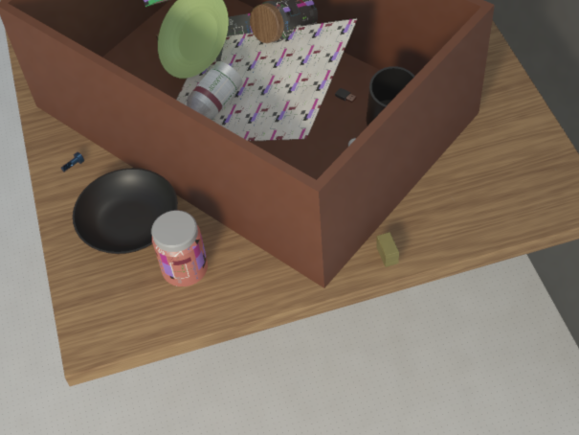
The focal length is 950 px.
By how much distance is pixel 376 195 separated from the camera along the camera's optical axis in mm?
1315

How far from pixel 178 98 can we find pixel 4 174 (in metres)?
1.153

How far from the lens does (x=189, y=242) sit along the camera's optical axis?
1270mm

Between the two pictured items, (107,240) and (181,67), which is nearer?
(107,240)

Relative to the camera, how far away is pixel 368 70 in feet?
5.137

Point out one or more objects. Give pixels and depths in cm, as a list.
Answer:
- bottle (214, 90): 137.8 cm
- jar (282, 17): 140.6 cm
- block (388, 249): 132.3 cm
- bowl (122, 210): 142.6 cm

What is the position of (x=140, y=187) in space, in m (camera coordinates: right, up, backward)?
(-0.227, 0.046, -1.439)

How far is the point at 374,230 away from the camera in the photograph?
1377mm

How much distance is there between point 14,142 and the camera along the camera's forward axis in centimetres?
255.8

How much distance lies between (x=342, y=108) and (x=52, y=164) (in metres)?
0.468

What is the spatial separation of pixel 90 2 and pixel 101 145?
23.9 cm

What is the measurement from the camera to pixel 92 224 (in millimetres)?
1406

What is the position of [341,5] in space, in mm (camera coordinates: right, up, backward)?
(82, 337, -1515)

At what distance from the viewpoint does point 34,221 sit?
2393mm

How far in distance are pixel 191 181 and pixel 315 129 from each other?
0.237 m

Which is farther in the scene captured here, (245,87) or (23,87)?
(23,87)

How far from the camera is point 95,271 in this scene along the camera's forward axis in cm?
136.8
